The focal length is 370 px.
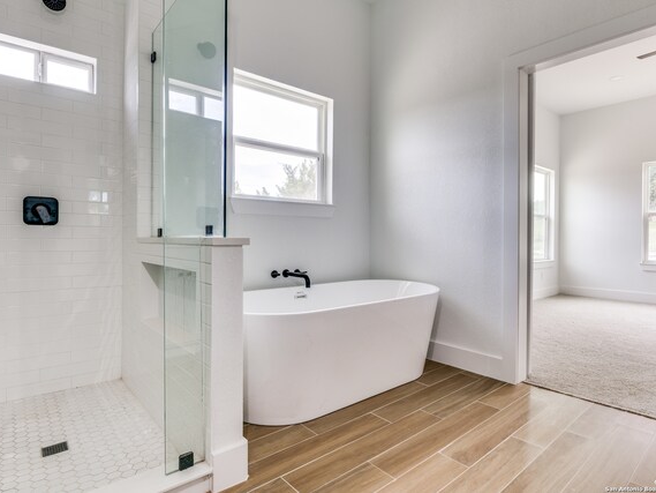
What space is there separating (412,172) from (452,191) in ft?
1.47

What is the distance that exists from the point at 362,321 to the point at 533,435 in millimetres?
1018

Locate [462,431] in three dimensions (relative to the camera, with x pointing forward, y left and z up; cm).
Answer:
(187, -69, -95)

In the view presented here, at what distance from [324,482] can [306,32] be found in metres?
3.19

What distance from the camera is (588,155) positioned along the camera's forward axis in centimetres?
576

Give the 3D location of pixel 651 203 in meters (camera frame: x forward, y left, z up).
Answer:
(5.24, -4.70, 0.62)

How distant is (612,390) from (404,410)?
1.40m

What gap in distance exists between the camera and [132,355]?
7.89ft

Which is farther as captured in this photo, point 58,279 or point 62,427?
point 58,279

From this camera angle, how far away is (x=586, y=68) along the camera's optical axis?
4328 millimetres

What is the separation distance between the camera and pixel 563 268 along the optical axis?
20.0 feet

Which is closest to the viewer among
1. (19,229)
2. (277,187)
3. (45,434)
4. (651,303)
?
(45,434)

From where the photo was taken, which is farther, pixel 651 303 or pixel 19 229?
pixel 651 303

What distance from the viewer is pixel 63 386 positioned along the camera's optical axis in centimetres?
242

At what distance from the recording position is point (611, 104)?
5.49 metres

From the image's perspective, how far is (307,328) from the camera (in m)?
1.89

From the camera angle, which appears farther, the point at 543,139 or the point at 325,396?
the point at 543,139

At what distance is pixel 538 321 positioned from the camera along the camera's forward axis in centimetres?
425

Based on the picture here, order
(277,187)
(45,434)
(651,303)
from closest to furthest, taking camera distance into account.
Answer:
(45,434) < (277,187) < (651,303)

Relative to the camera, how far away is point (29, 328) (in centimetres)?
230

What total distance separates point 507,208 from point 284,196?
5.58ft

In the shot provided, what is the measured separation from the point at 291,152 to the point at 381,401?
205 centimetres

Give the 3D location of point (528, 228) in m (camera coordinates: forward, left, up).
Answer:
(2.50, -1.38, 0.13)
